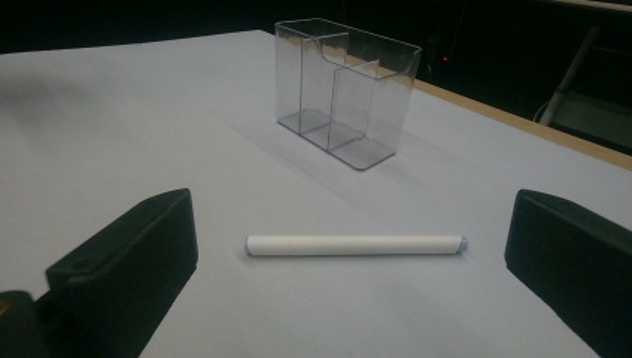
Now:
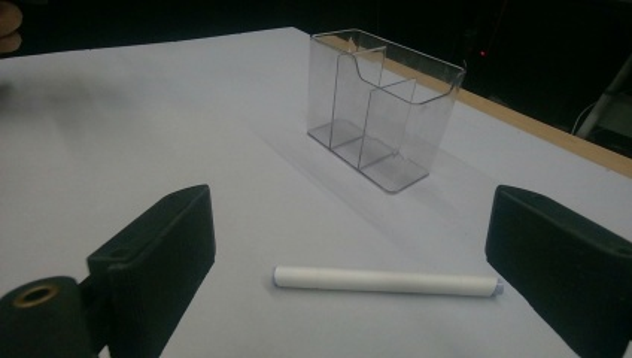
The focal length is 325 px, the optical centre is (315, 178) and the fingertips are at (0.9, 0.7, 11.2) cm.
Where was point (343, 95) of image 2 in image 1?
[309, 79]
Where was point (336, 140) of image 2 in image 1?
[305, 127]
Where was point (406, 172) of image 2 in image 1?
[373, 151]
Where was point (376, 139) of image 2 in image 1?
[343, 124]
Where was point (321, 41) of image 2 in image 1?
[284, 28]
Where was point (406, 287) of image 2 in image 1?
[376, 248]
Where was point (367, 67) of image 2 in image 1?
[331, 53]
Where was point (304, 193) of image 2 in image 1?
[276, 174]
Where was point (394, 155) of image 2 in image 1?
[361, 138]
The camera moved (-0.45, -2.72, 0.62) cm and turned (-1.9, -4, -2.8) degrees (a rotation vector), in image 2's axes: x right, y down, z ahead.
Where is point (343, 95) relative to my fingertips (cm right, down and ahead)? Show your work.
Same point in image 1: (309, 79)
Lens distortion: small
With the camera's turn undone = (309, 79) rotated by (1.9, 4, 2.8) degrees = (337, 67)
Parallax in y = 67 - 95 = -28 px
Pixels from centre = 67 - 178 = -111 px
Depth = (focal length * move down - pixels from centre * move ahead) / parallax = (325 * (-2.72) - (-111) * 0.62) / (-28) = (-884 - (-68.82)) / (-28) = -815.18 / (-28) = 29.1 cm
Right of the camera = (x - centre x) * depth / focal length = (343 - 315) * 29.1 / 325 = 2.5 cm
Down from the camera = (y - centre y) * depth / focal length = (95 - 178) * 29.1 / 325 = -7.4 cm
From the fingertips = (right, down, depth) - fingertips = (2.5, -7.4, 29.1) - (0.9, 0.7, 11.2) = (1.6, -8.1, 17.9) cm
Between the fingers? no
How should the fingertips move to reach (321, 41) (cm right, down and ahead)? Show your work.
Same point in image 1: (284, 28)
Lens distortion: small
With the camera's turn undone = (284, 28) rotated by (1.9, 4, 2.8) degrees = (314, 14)
Parallax in y = 14 - 41 = -27 px
Pixels from centre = 14 - 178 = -164 px
Depth = (focal length * move down - pixels from centre * move ahead) / parallax = (325 * (-2.72) - (-164) * 0.62) / (-27) = (-884 - (-101.68)) / (-27) = -782.32 / (-27) = 29.0 cm
Right of the camera = (x - centre x) * depth / focal length = (321 - 315) * 29.0 / 325 = 0.5 cm
Down from the camera = (y - centre y) * depth / focal length = (41 - 178) * 29.0 / 325 = -12.2 cm
From the fingertips = (right, down, depth) - fingertips = (0.5, -12.2, 29.0) - (0.9, 0.7, 11.2) = (-0.4, -12.9, 17.8) cm
Between the fingers? no
